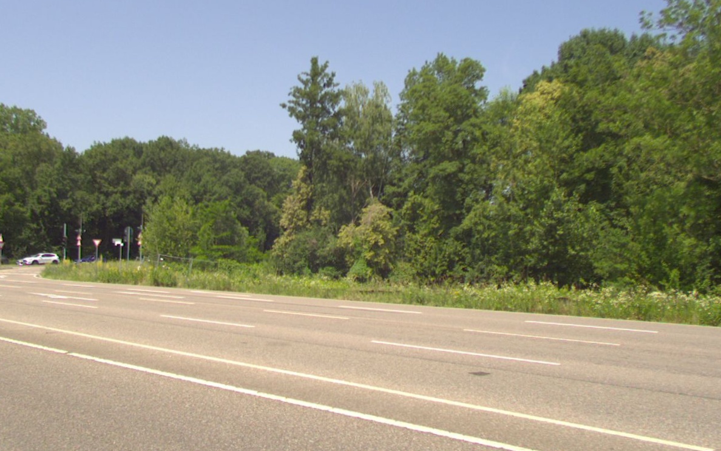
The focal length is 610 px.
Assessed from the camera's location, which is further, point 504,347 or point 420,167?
point 420,167

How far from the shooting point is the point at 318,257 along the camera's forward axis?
53458mm

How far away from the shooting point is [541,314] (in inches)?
793

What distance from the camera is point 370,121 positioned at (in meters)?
65.8

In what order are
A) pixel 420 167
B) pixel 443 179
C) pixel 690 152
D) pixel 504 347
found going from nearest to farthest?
pixel 504 347, pixel 690 152, pixel 443 179, pixel 420 167

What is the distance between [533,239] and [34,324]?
4145 cm

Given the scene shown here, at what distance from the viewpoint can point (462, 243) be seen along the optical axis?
51.1m

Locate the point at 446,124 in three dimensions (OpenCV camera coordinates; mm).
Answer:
(6837, -7915, 50673)

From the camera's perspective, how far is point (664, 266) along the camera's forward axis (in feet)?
90.8

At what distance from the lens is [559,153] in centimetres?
4777

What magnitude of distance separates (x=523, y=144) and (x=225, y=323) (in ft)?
148

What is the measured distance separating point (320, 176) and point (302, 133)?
465cm

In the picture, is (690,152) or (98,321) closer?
(98,321)

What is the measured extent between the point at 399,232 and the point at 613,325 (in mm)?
41052

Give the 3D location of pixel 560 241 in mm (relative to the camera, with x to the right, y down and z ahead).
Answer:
(14390, 1148, 46686)

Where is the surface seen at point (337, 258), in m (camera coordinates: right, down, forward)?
(-2.16, 2.97, 55.87)

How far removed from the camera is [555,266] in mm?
46317

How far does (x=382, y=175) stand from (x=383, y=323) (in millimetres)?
54947

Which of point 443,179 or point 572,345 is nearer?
point 572,345

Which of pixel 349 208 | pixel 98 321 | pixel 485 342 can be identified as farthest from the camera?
pixel 349 208

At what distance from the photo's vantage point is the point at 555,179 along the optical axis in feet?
158

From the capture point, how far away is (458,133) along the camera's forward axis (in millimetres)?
51583

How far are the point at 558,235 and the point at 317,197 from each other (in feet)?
82.2
